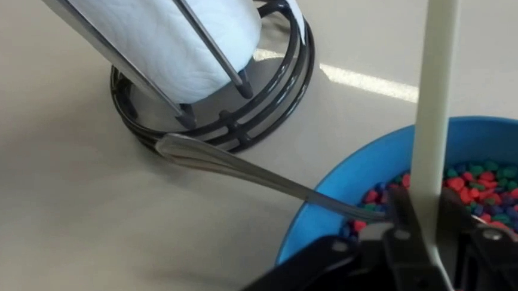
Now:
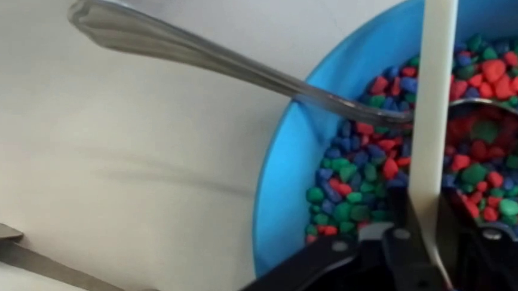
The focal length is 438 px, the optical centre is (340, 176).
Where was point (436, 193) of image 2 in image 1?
on the gripper
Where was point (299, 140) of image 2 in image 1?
hidden
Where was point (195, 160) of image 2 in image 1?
out of view
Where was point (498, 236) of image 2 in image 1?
on the gripper
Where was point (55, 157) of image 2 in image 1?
[60, 280]
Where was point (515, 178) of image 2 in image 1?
out of view
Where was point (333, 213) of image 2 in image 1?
out of view
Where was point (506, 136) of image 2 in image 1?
out of view
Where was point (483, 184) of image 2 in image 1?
out of view
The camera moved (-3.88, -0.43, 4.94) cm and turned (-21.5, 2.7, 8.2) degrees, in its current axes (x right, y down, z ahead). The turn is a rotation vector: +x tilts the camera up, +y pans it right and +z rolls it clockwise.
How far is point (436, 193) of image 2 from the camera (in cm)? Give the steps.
Match in image 1: it moves with the camera, so can't triangulate
Estimated depth: about 15.1 cm
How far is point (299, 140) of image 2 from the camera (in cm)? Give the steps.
Match in image 1: hidden, so can't triangulate
Estimated depth: about 16.9 cm
